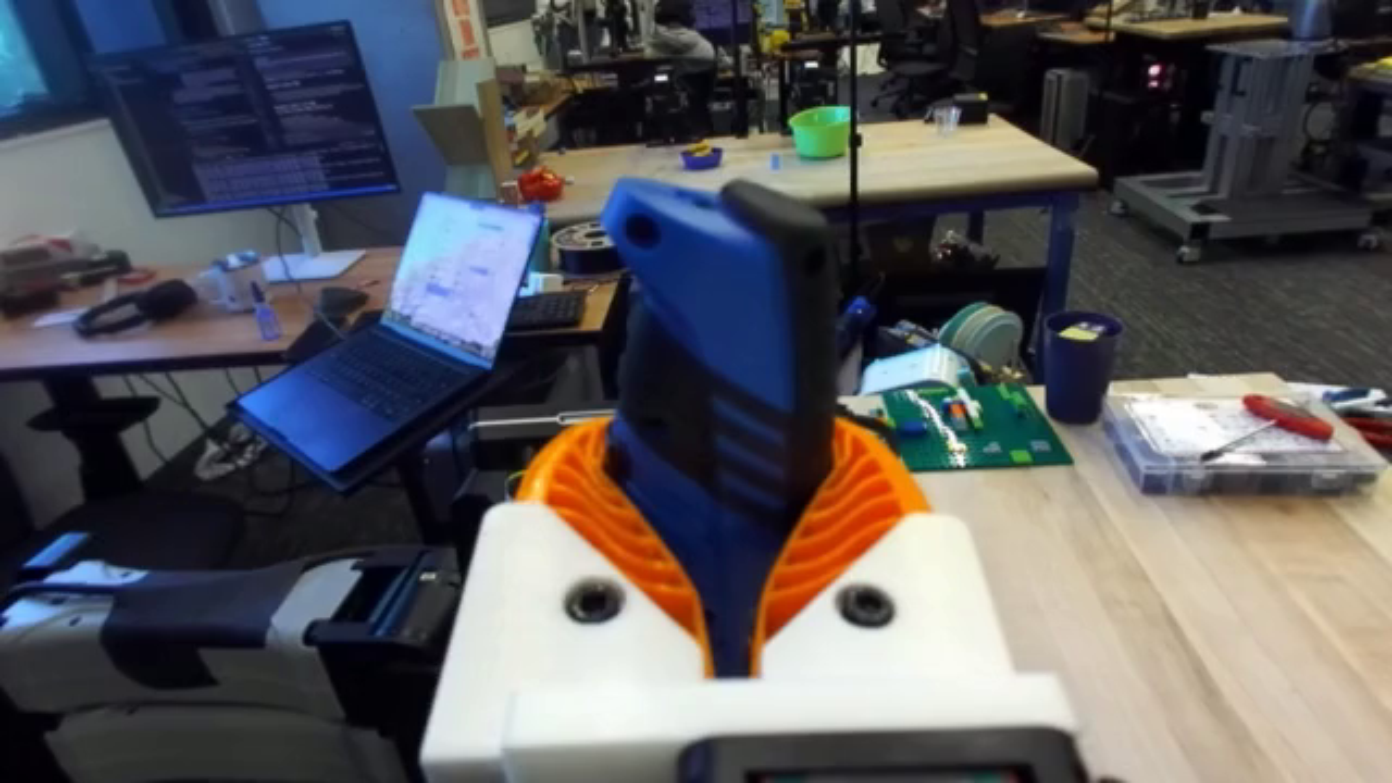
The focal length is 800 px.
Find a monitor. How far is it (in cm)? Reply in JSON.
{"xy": [257, 114], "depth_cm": 172.1}
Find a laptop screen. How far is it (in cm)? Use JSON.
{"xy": [460, 270], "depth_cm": 112.0}
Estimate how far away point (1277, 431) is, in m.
0.738
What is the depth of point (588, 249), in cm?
161.3
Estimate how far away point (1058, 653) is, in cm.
57.3
